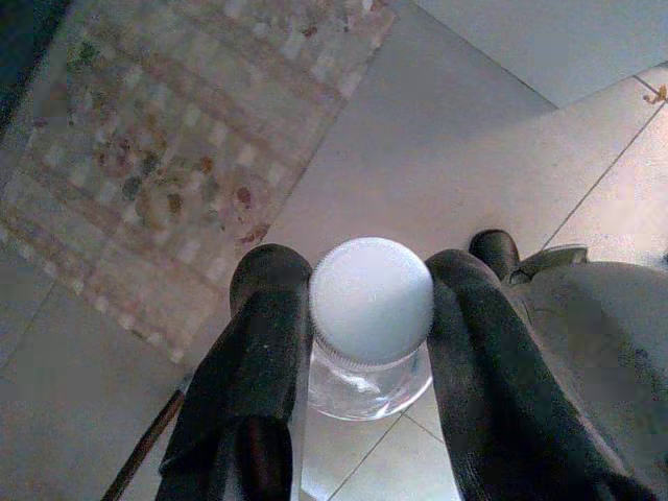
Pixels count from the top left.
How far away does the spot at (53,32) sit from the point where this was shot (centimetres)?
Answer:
66.5
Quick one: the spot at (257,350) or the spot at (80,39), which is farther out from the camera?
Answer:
spot at (80,39)
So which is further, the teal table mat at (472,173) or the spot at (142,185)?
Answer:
Teal table mat not visible.
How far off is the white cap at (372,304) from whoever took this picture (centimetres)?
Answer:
8.6
